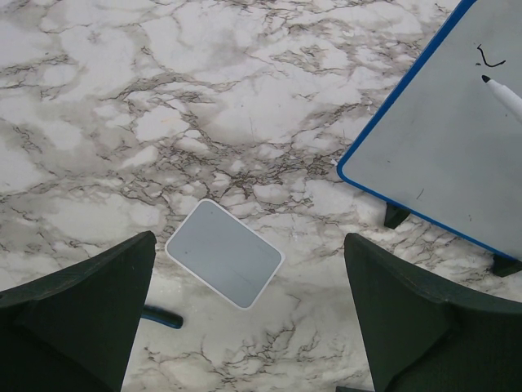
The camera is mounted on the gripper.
Question: How should the gripper move laterally to back off from the whiteboard at pixel (437, 153): to the right or to the left?
Answer: left

Question: Which direction should the gripper move sideways to give the white marker at pixel (508, 98) a wide berth?
Answer: left

